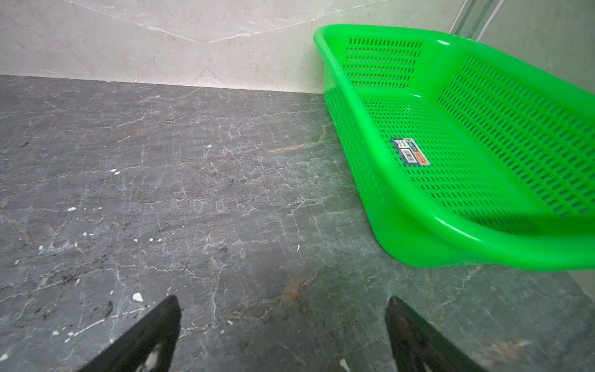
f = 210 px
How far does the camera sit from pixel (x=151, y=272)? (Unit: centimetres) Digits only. 17.4
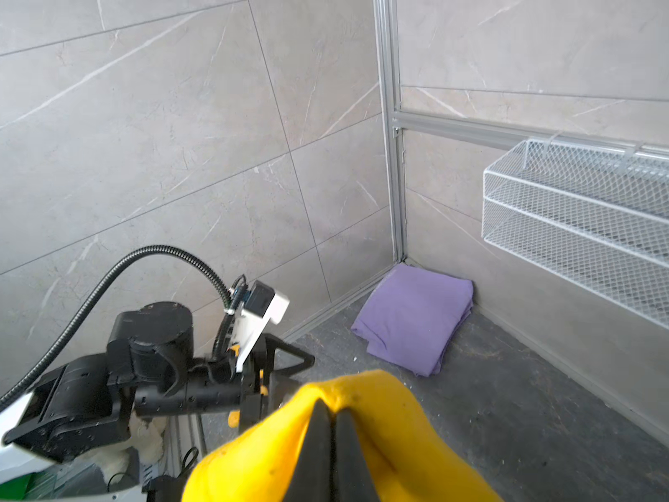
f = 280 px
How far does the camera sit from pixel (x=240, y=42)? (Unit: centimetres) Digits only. 51.0
